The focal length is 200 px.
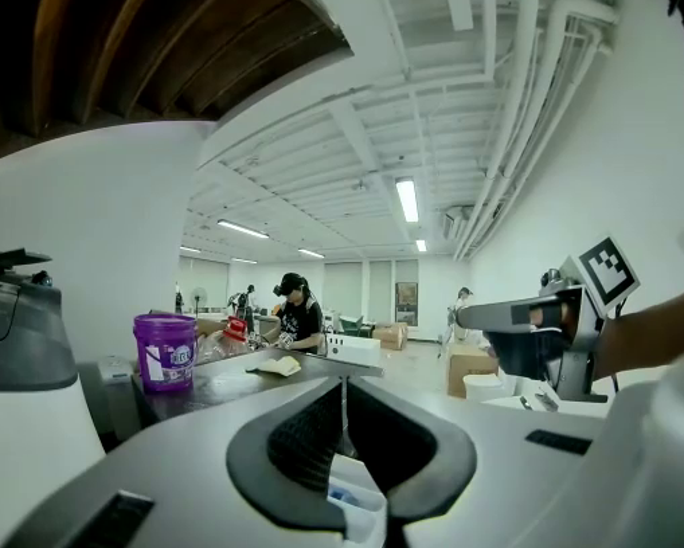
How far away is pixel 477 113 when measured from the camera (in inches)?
50.18

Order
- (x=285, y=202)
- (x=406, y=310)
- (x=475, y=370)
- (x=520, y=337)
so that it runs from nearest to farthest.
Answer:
(x=520, y=337) < (x=475, y=370) < (x=285, y=202) < (x=406, y=310)

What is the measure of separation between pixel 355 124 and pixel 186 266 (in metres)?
4.683

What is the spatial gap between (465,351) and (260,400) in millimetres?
3216

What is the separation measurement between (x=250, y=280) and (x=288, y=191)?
10.796ft

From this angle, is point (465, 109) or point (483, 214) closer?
point (465, 109)

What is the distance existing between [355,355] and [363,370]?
2.561 metres

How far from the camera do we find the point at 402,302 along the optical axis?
16.410 feet

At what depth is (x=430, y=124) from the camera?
1.520m

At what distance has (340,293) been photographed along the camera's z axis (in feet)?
16.974

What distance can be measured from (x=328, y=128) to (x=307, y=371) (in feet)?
6.480

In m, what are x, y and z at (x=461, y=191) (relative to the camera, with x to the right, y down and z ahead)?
(1.738, -1.220, 2.618)

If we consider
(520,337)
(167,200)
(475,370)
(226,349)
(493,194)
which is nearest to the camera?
(520,337)

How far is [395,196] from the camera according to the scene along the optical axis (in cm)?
277.5

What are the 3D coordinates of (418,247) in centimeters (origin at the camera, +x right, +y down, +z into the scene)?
(185.6, -64.6, 474.9)

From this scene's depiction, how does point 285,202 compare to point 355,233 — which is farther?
point 355,233

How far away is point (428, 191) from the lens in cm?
265.5

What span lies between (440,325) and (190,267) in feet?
20.570

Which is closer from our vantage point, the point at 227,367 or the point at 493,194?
the point at 227,367

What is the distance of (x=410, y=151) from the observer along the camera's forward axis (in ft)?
6.342

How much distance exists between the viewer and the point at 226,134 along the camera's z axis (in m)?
1.371

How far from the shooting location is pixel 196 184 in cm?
245.9

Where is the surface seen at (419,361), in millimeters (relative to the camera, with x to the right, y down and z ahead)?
(1644, 1849, 3908)
